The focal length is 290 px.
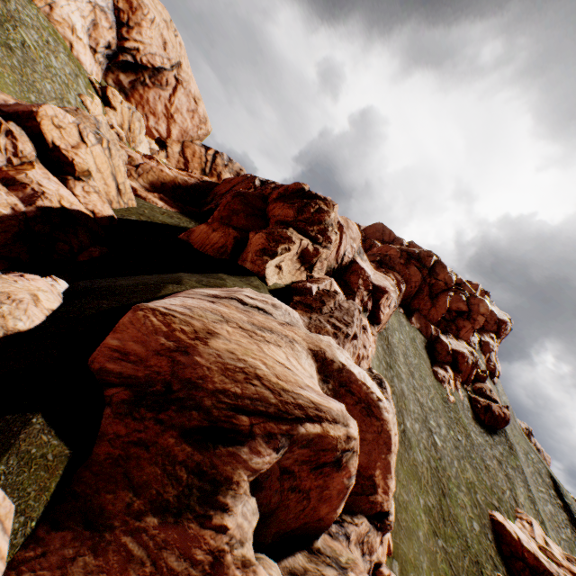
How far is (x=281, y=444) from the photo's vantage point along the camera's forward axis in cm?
454

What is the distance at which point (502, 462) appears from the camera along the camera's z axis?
1759 inches

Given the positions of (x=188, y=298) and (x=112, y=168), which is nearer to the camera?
(x=188, y=298)

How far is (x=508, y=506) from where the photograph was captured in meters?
38.4

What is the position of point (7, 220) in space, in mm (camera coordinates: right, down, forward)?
(-14769, -3580, 15172)

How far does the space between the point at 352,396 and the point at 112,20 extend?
222ft

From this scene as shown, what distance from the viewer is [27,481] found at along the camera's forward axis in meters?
3.65

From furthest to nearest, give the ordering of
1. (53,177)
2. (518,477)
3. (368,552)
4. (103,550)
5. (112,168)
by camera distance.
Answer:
(518,477) → (112,168) → (53,177) → (368,552) → (103,550)

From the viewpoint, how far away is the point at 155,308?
20.7 ft

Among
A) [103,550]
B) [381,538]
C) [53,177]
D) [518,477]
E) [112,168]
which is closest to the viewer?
[103,550]

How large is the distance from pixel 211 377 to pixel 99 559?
2.50 metres

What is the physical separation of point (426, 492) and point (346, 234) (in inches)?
1076

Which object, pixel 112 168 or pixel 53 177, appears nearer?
pixel 53 177

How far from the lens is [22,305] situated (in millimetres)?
6938

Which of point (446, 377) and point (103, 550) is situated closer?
point (103, 550)

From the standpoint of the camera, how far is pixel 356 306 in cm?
1532

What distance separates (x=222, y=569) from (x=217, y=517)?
496mm

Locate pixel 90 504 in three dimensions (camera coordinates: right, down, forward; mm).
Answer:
(-2497, 2736, 3641)

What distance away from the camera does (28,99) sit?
28.4 meters

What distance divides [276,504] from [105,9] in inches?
2717

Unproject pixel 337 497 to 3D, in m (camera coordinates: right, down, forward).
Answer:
(0.91, 3.90, 5.36)

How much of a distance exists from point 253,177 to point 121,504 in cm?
4486

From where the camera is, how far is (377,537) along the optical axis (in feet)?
22.9
